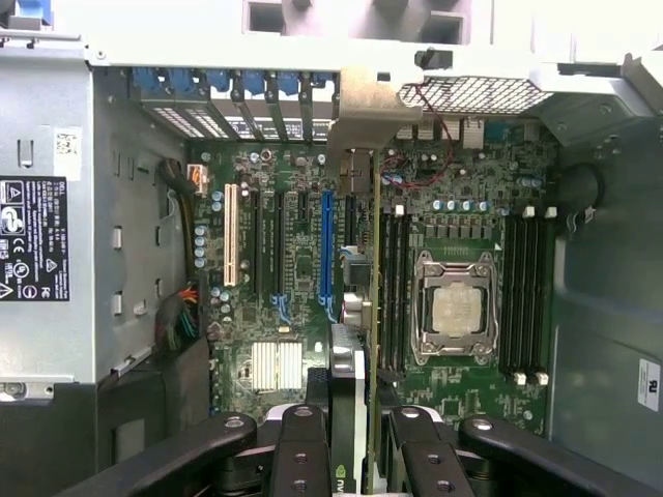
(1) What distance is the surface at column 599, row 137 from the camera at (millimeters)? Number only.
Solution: 280
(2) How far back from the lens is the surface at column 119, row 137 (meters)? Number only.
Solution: 0.233
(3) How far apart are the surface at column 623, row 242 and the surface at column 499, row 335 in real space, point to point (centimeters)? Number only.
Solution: 12.8
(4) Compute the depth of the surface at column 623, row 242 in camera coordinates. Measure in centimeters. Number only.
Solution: 28.3
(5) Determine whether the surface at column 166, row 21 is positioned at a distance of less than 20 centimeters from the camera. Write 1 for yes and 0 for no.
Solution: 0
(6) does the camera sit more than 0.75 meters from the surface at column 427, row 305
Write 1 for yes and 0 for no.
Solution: 0
